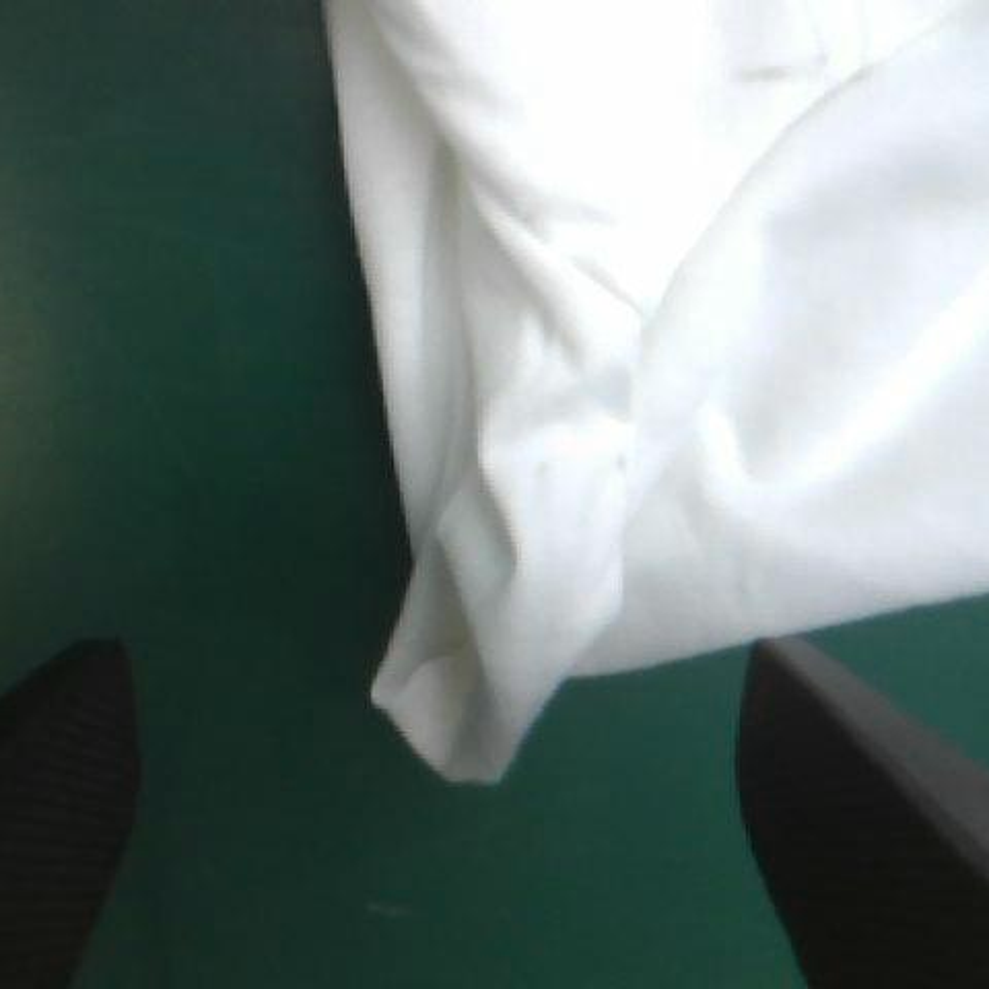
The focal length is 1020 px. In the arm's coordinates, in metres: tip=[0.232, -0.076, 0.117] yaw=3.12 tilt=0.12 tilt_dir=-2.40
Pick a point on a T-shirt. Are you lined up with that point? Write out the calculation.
T-shirt: pixel (466, 711)
Going straight down, the gripper lands at: (433, 625)
Gap right in the image: about 0.004 m
Gap up in the image: about -0.010 m
Image right, in the arm's axes = (cos(yaw), sin(yaw)) = (cos(3.12), sin(3.12)) = (-1.000, 0.022)
Image up, in the arm's axes = (-sin(yaw), cos(yaw)) = (-0.022, -1.000)
Move = gap right * image right + gap up * image up = 0.004 * (-1.000, 0.022) + (-0.010) * (-0.022, -1.000) = (-0.004, 0.010) m
Target = tip + move = (0.232, -0.076) + (-0.004, 0.010) = (0.228, -0.066) m
Distance to move = sqrt((-0.004)^2 + 0.010^2) = 0.011 m
Lined up (within 0.02 m)? 0.011 < 0.02, so yes
